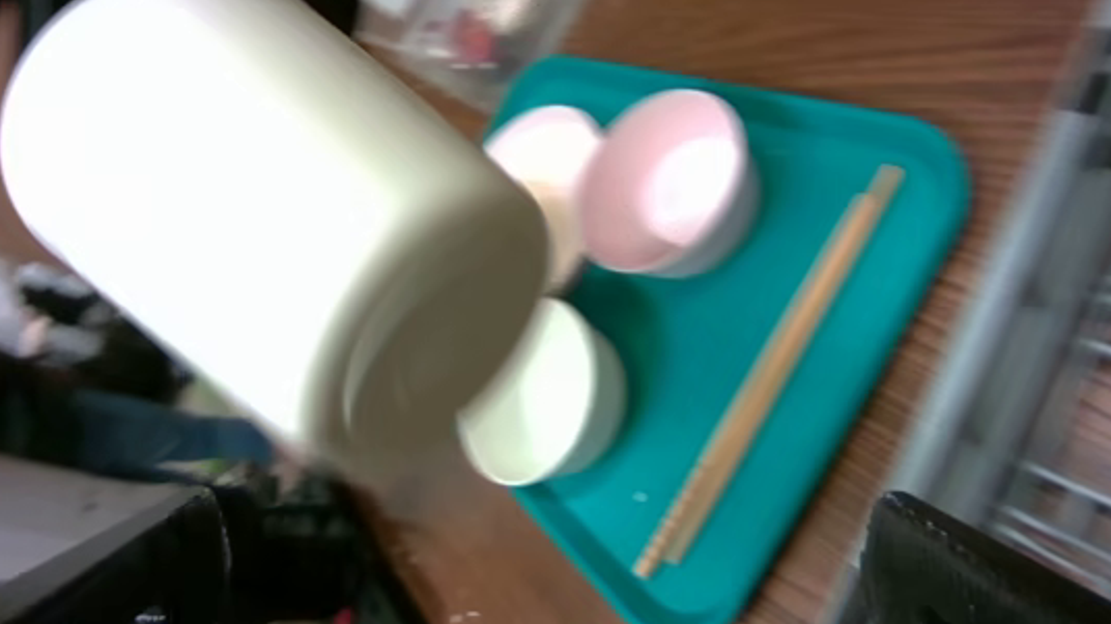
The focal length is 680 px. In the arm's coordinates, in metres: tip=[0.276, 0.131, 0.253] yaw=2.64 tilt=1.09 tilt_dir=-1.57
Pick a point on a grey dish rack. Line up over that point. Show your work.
Grey dish rack: pixel (1058, 448)
Spot straight below the gripper: (986, 586)
Error right in the image ≈ 0.038 m
Error up in the image ≈ 0.047 m
Image right, in the arm's axes = (cos(yaw), sin(yaw)) = (cos(2.64), sin(2.64)) = (-0.877, 0.481)
Image up, in the arm's axes = (-sin(yaw), cos(yaw)) = (-0.481, -0.877)
Move = error right × image right + error up × image up = 0.038 × (-0.877, 0.481) + 0.047 × (-0.481, -0.877) = (-0.056, -0.023) m
New position = tip + move = (0.276, 0.131) + (-0.056, -0.023) = (0.220, 0.108) m
Distance to move = √((-0.056)² + (-0.023)²) = 0.061 m
Lined up already (within 0.02 m)? 0.061 ≥ 0.02, so no
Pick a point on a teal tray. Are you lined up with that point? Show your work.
Teal tray: pixel (685, 326)
Spot straight below the gripper: (986, 586)
Error right in the image ≈ -0.128 m
Error up in the image ≈ 0.148 m
Image right, in the arm's axes = (cos(yaw), sin(yaw)) = (cos(2.64), sin(2.64)) = (-0.877, 0.481)
Image up, in the arm's axes = (-sin(yaw), cos(yaw)) = (-0.481, -0.877)
Move = error right × image right + error up × image up = -0.128 × (-0.877, 0.481) + 0.148 × (-0.481, -0.877) = (0.041, -0.191) m
New position = tip + move = (0.276, 0.131) + (0.041, -0.191) = (0.317, -0.060) m
Distance to move = √(0.041² + (-0.191)²) = 0.195 m
Lined up (within 0.02 m)? 0.195 ≥ 0.02, so no
